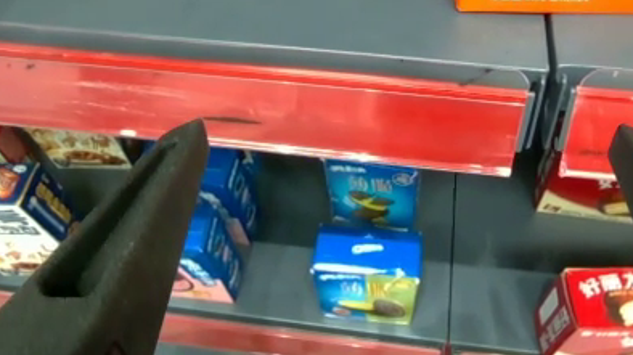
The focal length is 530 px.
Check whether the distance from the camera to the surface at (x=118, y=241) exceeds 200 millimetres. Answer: No
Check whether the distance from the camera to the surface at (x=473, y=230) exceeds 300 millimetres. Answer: Yes
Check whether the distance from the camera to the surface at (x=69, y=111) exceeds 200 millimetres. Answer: Yes
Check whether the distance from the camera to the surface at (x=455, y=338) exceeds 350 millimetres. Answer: Yes
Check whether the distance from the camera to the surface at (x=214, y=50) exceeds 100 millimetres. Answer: Yes
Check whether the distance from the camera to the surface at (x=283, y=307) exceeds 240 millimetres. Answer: Yes
